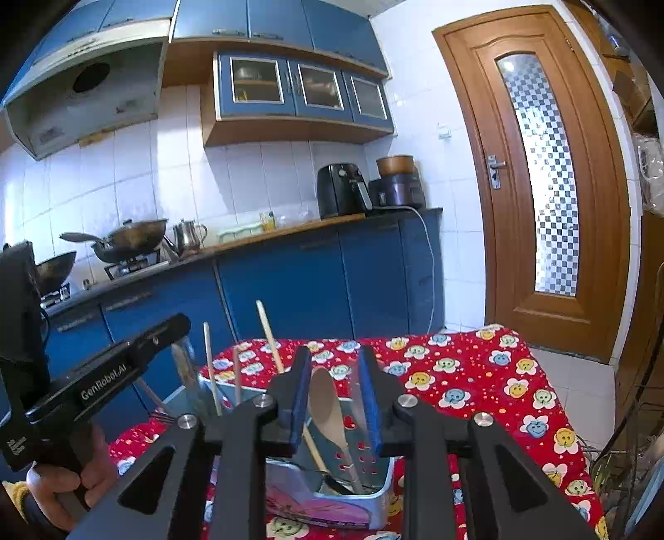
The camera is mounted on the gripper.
(1) Find the distance between the table at pixel 477,374 and the camera. (Unit: mm)
Solution: 293
(2) Is the wooden spoon at pixel 328,411 at less than 68 mm from the camera? (yes/no)
Solution: No.
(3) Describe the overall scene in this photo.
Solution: This is a kitchen with tiled walls, fitted cupboards, pans on a stove and a wooden door with a patterned glass panel. In the foreground, a gripper reaches toward a basket of utensils on a table with a flowery cloth. A person's hand is visible at the lower left, by a black handle.
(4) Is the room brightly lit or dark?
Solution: The room is brightly lit, with light reflecting off the wall tiles.
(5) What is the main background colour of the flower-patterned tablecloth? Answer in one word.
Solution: Red
(6) The point at 524,281 is how far from the camera (mm)?
Solution: 1065
